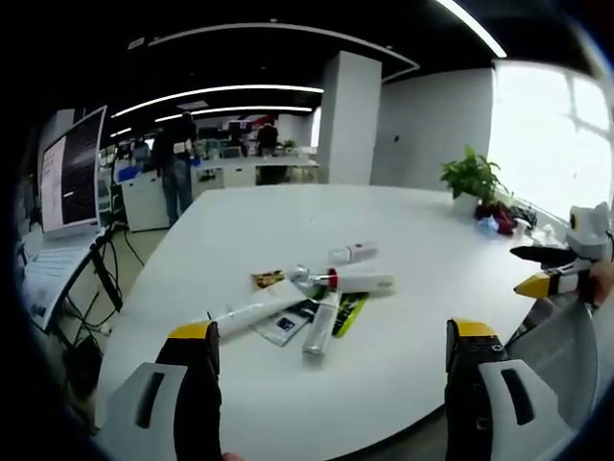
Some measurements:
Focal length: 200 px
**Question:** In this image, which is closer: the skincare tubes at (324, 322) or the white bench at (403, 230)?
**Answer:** The skincare tubes.

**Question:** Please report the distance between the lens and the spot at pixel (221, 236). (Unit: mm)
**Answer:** ~510 millimeters.

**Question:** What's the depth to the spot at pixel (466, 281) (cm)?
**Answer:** ~39.3 centimeters.

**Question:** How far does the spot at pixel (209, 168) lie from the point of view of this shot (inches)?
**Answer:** ~81.6 inches.

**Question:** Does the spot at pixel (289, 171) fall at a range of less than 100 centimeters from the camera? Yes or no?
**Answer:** No.

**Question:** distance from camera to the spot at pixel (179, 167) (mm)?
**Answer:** ~1684 millimeters.

